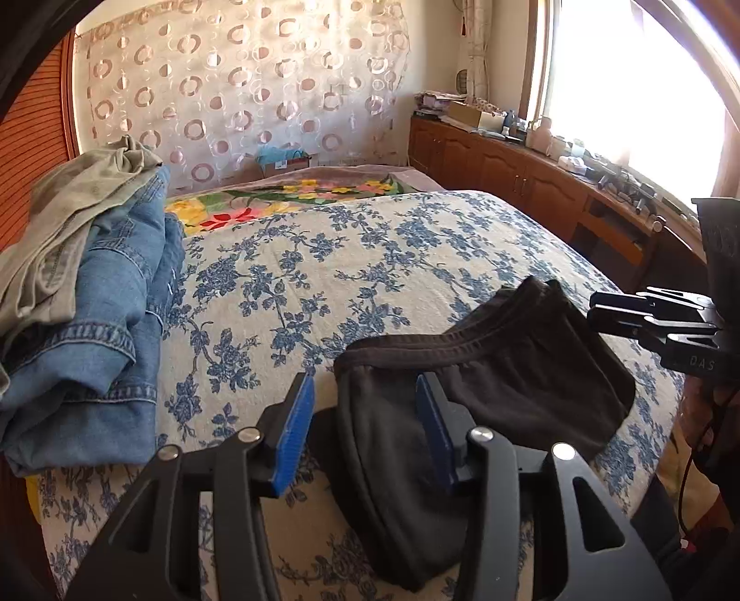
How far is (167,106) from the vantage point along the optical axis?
110.1 cm

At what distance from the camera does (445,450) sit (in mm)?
69

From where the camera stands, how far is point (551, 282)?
192mm

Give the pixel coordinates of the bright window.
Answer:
(637, 84)

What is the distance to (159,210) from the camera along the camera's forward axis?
19.2 cm

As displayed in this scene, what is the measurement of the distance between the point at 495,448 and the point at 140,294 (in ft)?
0.617

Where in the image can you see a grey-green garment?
(70, 208)

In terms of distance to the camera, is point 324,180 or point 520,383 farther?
point 324,180

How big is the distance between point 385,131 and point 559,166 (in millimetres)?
1306

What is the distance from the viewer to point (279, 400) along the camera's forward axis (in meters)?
0.169

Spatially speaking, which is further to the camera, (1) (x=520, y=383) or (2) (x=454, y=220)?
(2) (x=454, y=220)

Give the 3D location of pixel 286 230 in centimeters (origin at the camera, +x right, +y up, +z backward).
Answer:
(-9.8, 9.2, -32.3)

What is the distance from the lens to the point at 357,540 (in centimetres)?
10.9

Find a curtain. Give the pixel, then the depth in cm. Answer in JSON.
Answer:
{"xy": [241, 77], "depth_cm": 122.0}

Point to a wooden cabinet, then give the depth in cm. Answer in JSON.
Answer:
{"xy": [517, 171], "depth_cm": 124.4}

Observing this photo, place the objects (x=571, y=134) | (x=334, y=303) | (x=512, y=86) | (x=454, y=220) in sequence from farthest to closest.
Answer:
(x=512, y=86), (x=571, y=134), (x=454, y=220), (x=334, y=303)

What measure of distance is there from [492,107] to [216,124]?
1.808 m

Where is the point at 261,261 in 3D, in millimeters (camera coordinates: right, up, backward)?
(-109, 46, -273)

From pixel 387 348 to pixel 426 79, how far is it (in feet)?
7.817

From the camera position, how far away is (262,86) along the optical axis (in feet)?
4.356

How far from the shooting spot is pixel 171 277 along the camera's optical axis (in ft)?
0.689
